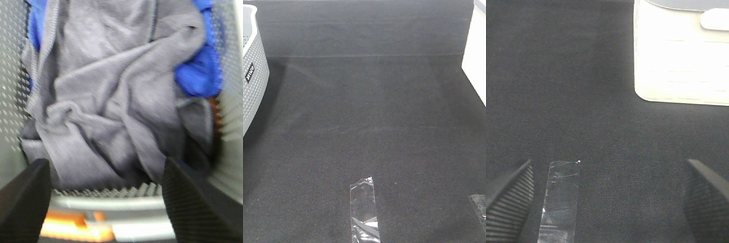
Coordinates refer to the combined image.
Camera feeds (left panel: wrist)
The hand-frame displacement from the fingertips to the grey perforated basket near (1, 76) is 0.117 m to the left, 0.007 m up and 0.183 m forward.
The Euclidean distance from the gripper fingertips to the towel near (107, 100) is 0.184 m.
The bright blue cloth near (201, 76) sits 0.280 m from the camera.
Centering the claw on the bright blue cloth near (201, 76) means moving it 0.109 m to the right and 0.009 m up.
